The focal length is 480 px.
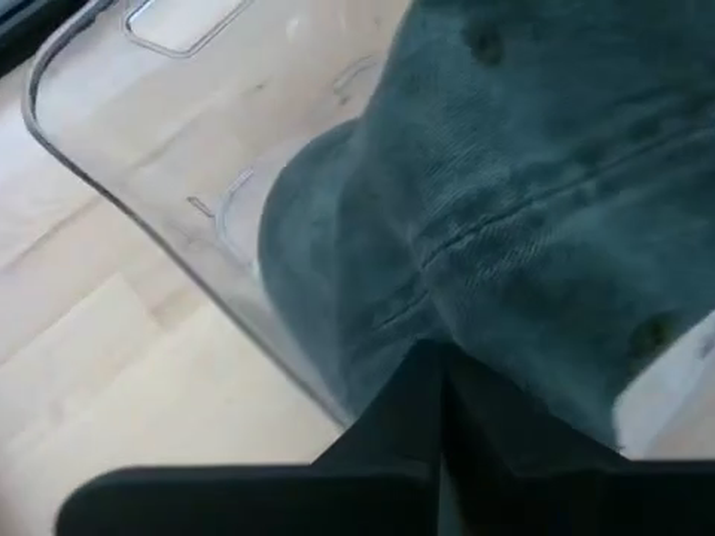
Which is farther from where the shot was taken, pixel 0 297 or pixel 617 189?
pixel 0 297

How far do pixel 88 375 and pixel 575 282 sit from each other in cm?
23.2

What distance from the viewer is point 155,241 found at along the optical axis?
0.26m

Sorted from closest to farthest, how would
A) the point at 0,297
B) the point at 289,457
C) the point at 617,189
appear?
1. the point at 617,189
2. the point at 289,457
3. the point at 0,297

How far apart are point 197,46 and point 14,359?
7.72 inches

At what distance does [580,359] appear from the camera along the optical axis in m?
0.09

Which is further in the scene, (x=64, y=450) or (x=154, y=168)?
(x=154, y=168)

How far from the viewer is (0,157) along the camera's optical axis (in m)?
0.28

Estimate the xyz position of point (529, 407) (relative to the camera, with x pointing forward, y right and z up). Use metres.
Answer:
(0.070, 0.026, -0.021)

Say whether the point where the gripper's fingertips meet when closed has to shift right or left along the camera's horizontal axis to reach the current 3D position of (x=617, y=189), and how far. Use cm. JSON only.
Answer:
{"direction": "right", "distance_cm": 3.1}

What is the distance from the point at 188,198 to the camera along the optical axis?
0.26 m

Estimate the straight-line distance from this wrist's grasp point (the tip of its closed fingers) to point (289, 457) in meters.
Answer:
0.13

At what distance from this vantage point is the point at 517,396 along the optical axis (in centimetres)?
7.5

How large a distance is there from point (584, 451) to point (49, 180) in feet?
0.99

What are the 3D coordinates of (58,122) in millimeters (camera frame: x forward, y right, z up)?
(287, -172, 84)

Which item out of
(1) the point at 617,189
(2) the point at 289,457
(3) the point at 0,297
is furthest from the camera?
(3) the point at 0,297

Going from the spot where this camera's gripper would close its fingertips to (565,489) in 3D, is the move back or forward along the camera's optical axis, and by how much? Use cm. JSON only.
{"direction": "back", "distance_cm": 6.6}

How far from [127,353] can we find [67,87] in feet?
0.55

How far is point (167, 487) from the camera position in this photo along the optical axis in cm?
3.6

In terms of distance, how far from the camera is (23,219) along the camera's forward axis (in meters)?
0.27

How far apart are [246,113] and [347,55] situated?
6.6cm

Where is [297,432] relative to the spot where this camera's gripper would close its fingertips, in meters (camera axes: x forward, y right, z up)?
(0.107, -0.043, -0.053)

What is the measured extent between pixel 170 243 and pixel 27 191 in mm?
94

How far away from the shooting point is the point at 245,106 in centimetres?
27.4

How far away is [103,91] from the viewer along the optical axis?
28.6 cm

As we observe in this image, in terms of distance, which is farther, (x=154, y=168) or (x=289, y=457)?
(x=154, y=168)

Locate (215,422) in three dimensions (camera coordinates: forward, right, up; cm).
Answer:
(22.2, -6.4, -7.0)
